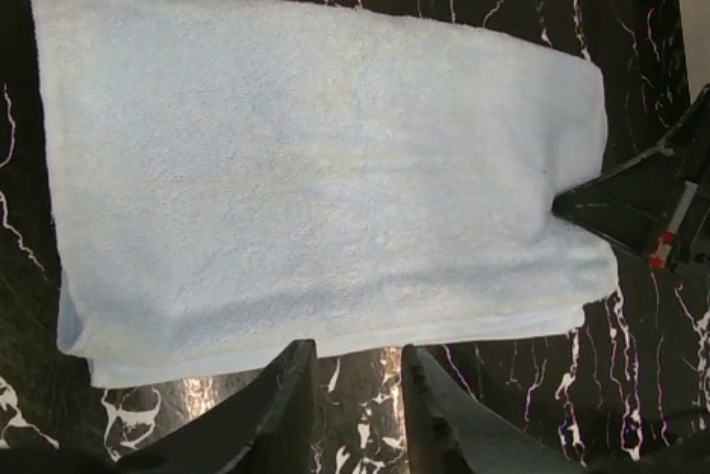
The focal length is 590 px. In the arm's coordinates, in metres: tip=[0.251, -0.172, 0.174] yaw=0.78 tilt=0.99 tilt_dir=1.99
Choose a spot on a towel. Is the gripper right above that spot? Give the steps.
Towel: at (277, 174)
Where the gripper would land: (207, 326)
Error right in the image: about 0.031 m
Error up in the image: about 0.076 m
Image right, in the arm's axes = (cos(yaw), sin(yaw)) = (cos(0.78), sin(0.78)) = (0.711, 0.703)
Image up, in the arm's axes = (-sin(yaw), cos(yaw)) = (-0.703, 0.711)
Move = error right * image right + error up * image up = 0.031 * (0.711, 0.703) + 0.076 * (-0.703, 0.711) = (-0.031, 0.076) m
Target = tip + move = (0.251, -0.172) + (-0.031, 0.076) = (0.220, -0.096) m
Length of the move = sqrt((-0.031)^2 + 0.076^2) = 0.082 m
Lined up (within 0.02 m)? 0.082 >= 0.02, so no
